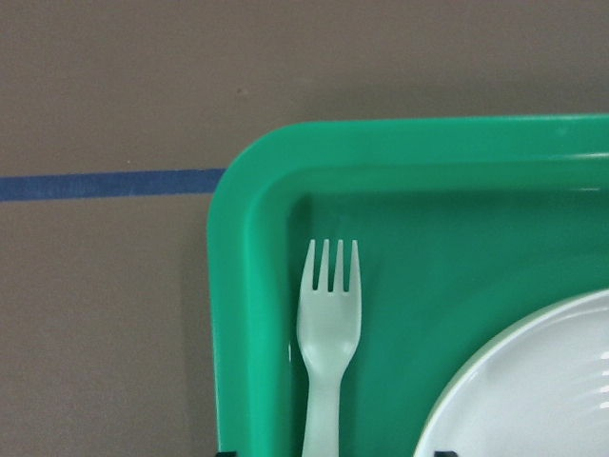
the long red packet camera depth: Not in frame
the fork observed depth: 19 centimetres
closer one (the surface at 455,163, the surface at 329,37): The surface at 455,163
